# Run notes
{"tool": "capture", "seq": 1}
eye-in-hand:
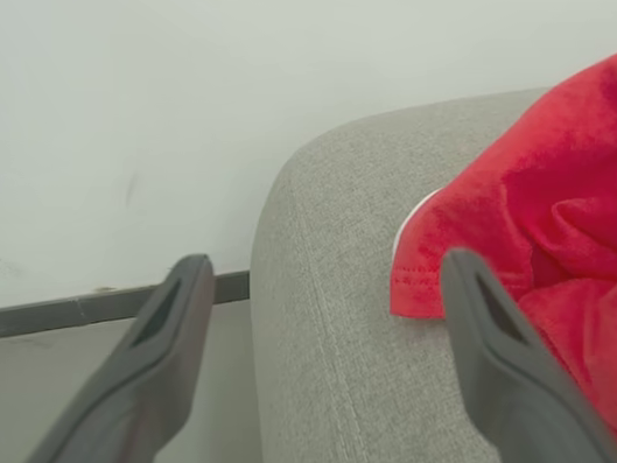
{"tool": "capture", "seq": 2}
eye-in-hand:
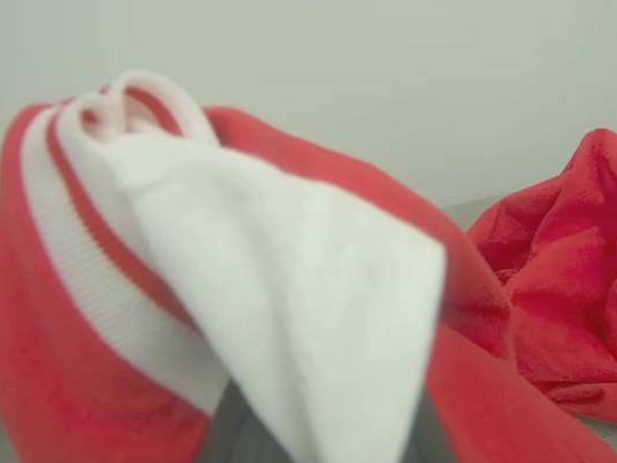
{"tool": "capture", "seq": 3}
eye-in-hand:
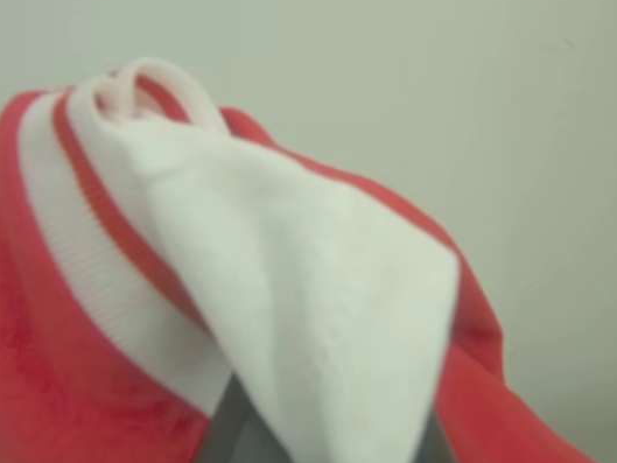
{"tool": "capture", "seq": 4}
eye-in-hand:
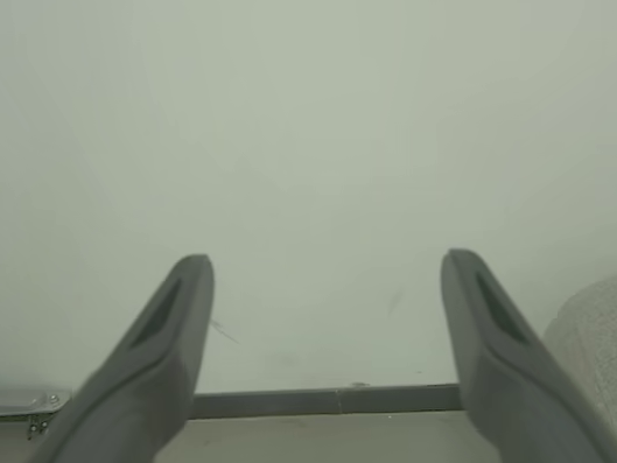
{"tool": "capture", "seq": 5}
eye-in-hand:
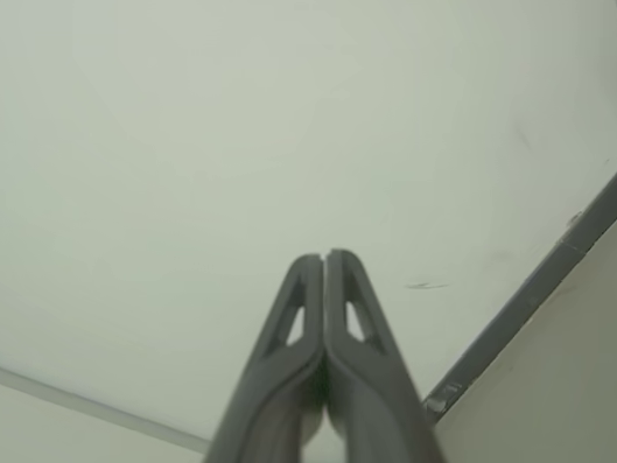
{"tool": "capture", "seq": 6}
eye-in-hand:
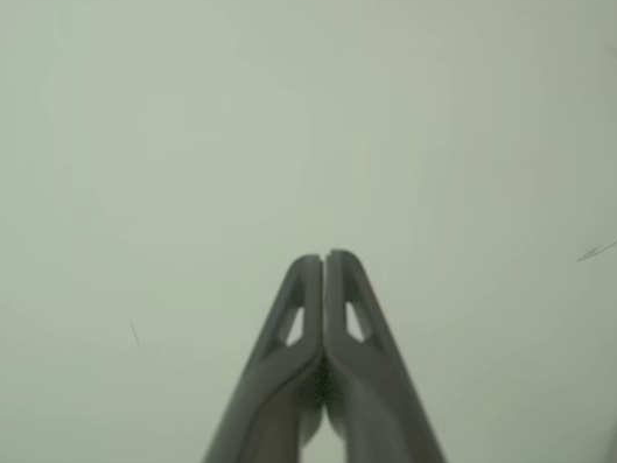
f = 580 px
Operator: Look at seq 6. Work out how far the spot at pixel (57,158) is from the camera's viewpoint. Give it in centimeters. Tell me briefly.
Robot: It's roughly 73.0 centimetres from the lens.
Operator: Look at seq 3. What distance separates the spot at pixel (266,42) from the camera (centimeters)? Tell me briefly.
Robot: Maybe 65.0 centimetres.
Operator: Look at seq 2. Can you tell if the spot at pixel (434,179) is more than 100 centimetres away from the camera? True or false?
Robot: false
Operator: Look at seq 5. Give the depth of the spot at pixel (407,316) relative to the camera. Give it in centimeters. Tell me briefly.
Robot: Looks like 90.4 centimetres.
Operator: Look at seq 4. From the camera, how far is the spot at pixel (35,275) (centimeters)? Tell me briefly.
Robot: It's roughly 87.8 centimetres from the lens.
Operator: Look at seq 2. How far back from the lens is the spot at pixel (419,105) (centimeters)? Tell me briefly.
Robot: It's 78.2 centimetres away.
